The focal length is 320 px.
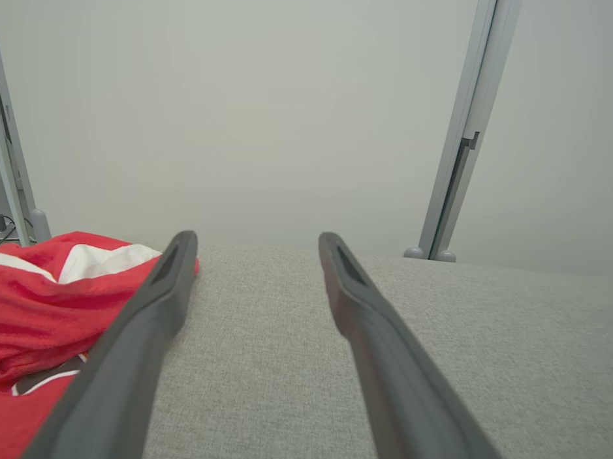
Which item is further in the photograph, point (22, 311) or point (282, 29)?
point (282, 29)

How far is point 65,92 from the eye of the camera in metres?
0.64

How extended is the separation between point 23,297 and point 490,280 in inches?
18.64

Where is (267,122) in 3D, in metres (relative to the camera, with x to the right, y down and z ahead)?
(-0.082, -0.222, 0.654)

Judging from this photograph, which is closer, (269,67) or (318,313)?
(318,313)

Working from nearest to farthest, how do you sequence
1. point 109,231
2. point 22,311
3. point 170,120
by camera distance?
1. point 22,311
2. point 170,120
3. point 109,231

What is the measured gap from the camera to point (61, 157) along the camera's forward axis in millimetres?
702

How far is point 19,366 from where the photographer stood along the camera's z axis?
0.17m

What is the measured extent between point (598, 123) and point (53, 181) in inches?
47.04

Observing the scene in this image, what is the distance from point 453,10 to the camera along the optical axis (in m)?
0.56

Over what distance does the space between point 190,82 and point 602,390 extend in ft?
2.40

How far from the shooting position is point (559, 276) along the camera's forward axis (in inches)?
18.43

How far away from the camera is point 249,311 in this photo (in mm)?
313

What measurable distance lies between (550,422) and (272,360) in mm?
203

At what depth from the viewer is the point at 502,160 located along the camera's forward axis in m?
0.67

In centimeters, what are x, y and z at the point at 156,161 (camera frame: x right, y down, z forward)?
(-34.6, -15.7, 69.7)

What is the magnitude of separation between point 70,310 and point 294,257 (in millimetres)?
284

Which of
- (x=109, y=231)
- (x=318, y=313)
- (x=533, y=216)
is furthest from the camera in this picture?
(x=109, y=231)

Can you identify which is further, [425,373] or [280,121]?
[280,121]

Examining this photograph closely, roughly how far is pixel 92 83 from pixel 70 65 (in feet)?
0.20

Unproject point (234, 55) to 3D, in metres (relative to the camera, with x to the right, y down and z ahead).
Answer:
(-0.140, -0.342, 0.601)

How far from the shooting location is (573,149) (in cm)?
65.2

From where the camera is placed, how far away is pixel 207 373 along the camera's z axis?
24.4cm
